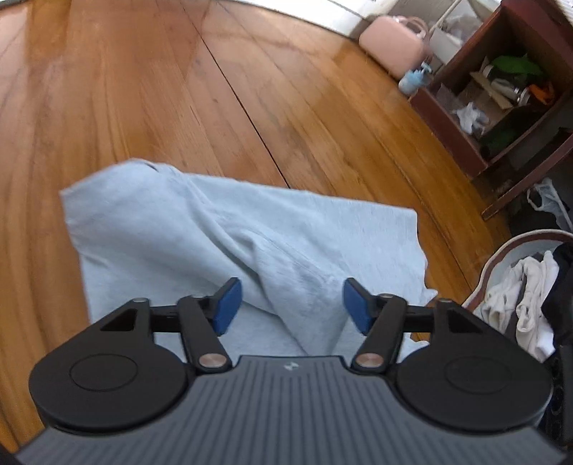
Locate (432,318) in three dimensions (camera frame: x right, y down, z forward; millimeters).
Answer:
(53, 34, 86)

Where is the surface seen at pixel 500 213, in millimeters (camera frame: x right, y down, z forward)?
(746, -51, 740)

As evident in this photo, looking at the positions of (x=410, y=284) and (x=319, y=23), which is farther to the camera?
(x=319, y=23)

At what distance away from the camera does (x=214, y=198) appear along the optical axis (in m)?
0.218

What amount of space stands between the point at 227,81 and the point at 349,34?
2.911ft

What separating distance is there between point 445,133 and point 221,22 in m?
0.704

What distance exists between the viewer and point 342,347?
18.8 cm

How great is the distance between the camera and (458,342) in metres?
0.062

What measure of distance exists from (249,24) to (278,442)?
0.721m

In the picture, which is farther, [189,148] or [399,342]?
[189,148]

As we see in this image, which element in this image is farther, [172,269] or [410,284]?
[410,284]

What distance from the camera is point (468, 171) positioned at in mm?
684

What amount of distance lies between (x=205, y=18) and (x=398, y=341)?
0.650 metres

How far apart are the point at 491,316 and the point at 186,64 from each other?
24.76 inches

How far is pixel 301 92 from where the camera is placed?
1.365 feet

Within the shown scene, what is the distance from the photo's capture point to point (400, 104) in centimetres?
69.2

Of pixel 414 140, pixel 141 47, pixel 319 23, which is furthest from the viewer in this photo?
pixel 319 23

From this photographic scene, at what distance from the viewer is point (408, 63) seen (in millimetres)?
789

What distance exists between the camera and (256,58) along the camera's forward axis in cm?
41.6

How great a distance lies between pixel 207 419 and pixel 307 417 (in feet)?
0.066

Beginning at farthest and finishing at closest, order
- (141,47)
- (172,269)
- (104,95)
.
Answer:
1. (141,47)
2. (104,95)
3. (172,269)

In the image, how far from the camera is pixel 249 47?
1.413 ft

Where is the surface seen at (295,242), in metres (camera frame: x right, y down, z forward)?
(0.004, 0.013, 0.232)
